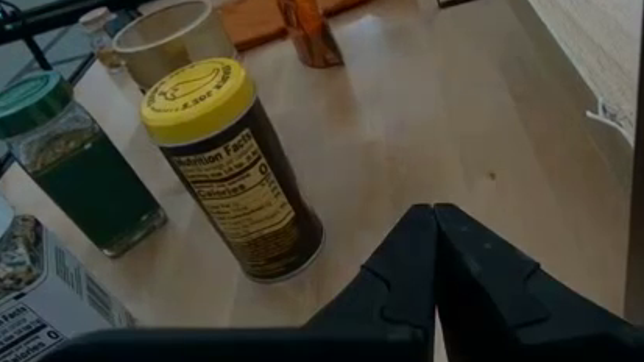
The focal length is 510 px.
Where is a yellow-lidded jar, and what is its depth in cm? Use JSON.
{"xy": [205, 119], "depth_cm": 20.5}
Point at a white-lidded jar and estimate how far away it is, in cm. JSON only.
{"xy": [7, 295], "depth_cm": 19.1}
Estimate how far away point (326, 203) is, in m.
0.300
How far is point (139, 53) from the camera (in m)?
0.261
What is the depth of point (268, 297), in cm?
25.8
